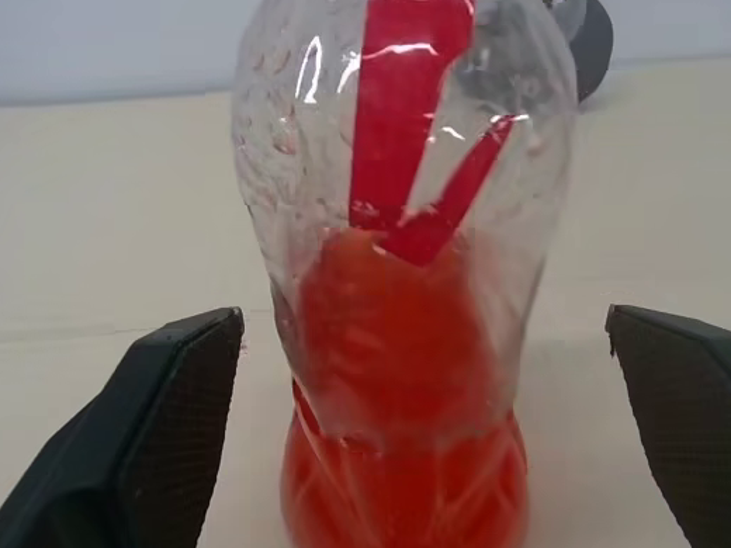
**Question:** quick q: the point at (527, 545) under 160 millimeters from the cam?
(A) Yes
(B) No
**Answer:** (A) Yes

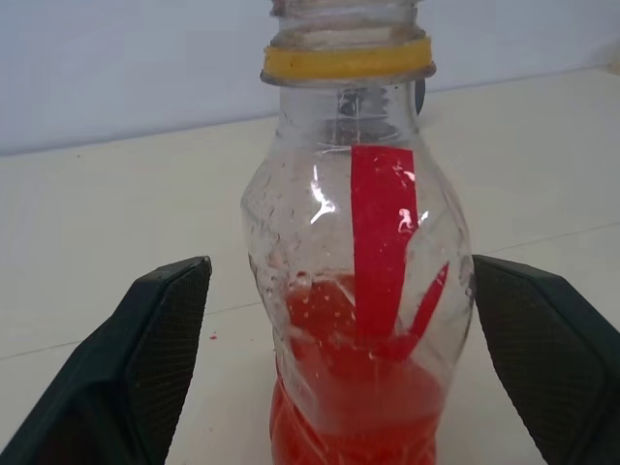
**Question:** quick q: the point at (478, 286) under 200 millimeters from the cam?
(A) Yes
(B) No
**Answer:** (A) Yes

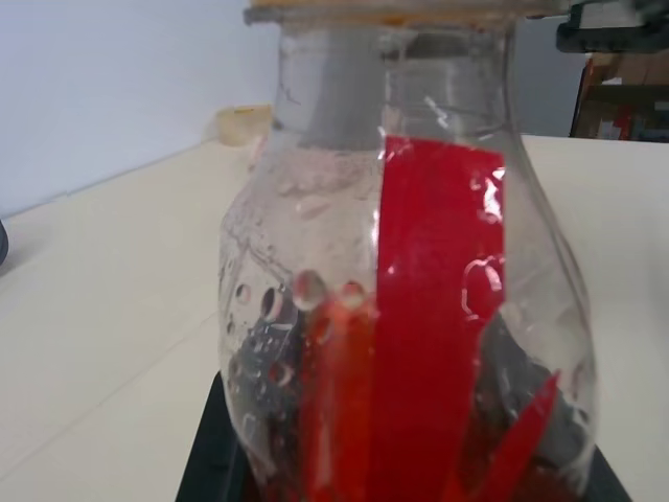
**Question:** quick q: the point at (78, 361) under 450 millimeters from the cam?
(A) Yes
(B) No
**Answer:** (A) Yes

